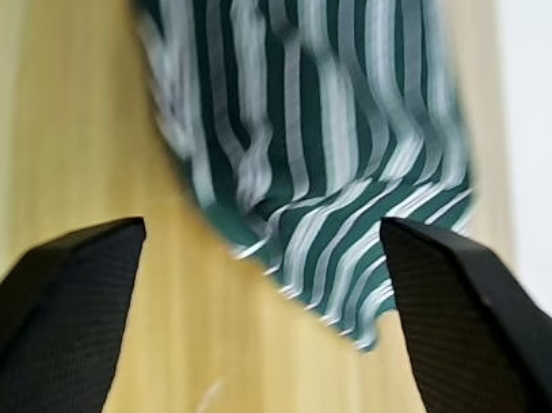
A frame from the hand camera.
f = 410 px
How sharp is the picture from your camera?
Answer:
Blurry and soft
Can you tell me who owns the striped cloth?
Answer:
I can't tell who owns the striped cloth from the photo.
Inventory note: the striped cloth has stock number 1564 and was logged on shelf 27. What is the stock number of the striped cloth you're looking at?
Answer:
The striped cloth's stock number is 1564.
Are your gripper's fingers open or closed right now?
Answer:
Open
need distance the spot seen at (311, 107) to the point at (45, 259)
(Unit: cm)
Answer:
15.8 cm
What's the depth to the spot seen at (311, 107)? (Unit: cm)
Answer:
20.1 cm
